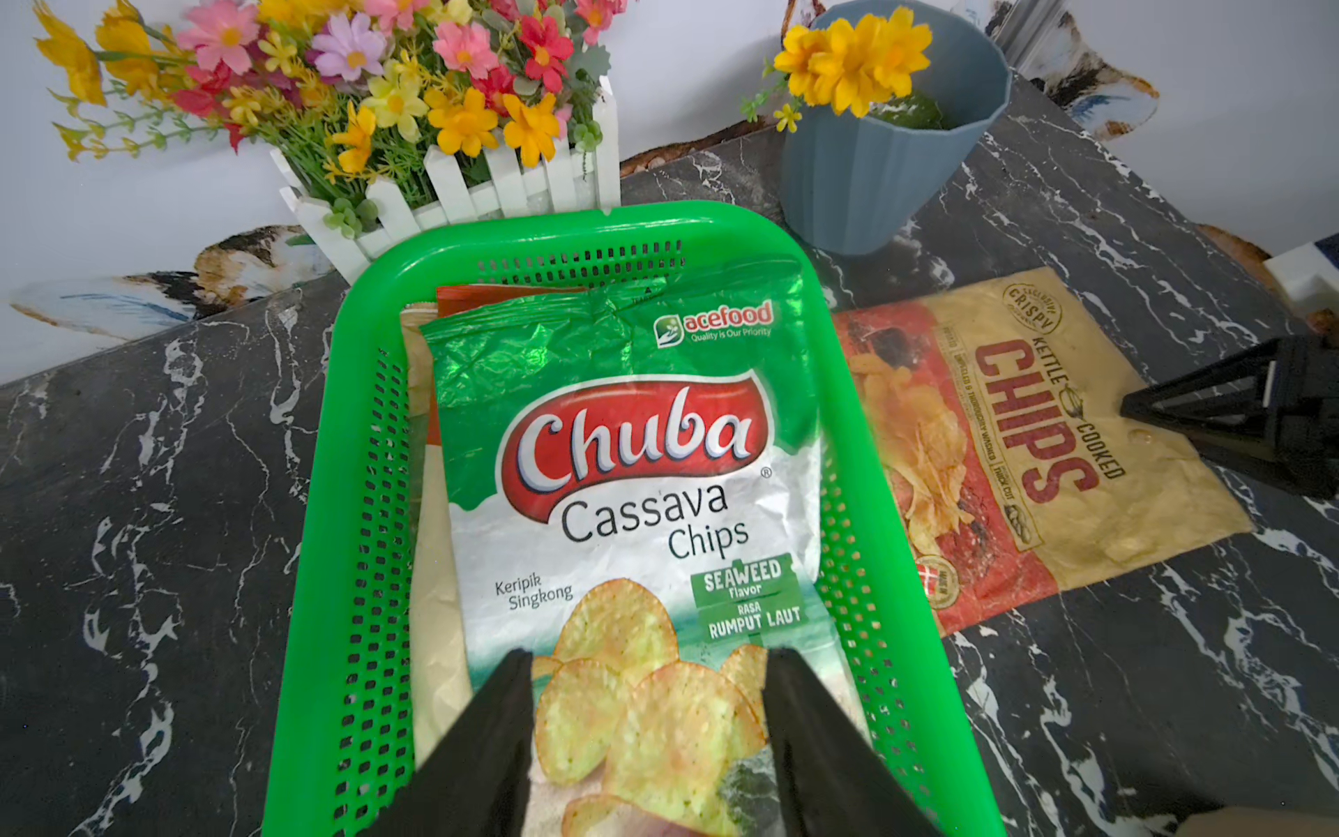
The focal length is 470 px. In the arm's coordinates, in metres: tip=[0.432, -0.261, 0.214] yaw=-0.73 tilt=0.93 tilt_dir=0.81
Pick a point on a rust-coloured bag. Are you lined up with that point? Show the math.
Rust-coloured bag: at (1048, 495)
Spot straight below the gripper: (643, 662)
Error right in the image ≈ 0.276 m
Error up in the image ≈ 0.092 m
Image right, in the arm's axes = (cos(yaw), sin(yaw)) = (cos(-0.73), sin(-0.73)) = (0.745, -0.667)
Image up, in the arm's axes = (-sin(yaw), cos(yaw)) = (0.667, 0.745)
Move = error right × image right + error up × image up = 0.276 × (0.745, -0.667) + 0.092 × (0.667, 0.745) = (0.267, -0.116) m
New position = tip + move = (0.432, -0.261) + (0.267, -0.116) = (0.699, -0.377) m
Length of the move = √(0.267² + (-0.116)²) = 0.291 m
Lined up (within 0.02 m)? 0.291 ≥ 0.02, so no
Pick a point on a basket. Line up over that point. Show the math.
Basket: at (341, 762)
Spot straight below the gripper: (643, 662)
Error right in the image ≈ -0.120 m
Error up in the image ≈ -0.034 m
Image right, in the arm's axes = (cos(yaw), sin(yaw)) = (cos(-0.73), sin(-0.73)) = (0.745, -0.667)
Image up, in the arm's axes = (-sin(yaw), cos(yaw)) = (0.667, 0.745)
Move = error right × image right + error up × image up = -0.120 × (0.745, -0.667) + (-0.034) × (0.667, 0.745) = (-0.112, 0.055) m
New position = tip + move = (0.432, -0.261) + (-0.112, 0.055) = (0.320, -0.206) m
Length of the move = √((-0.112)² + 0.055²) = 0.125 m
Lined up to begin with (within 0.02 m)? 0.125 ≥ 0.02, so no
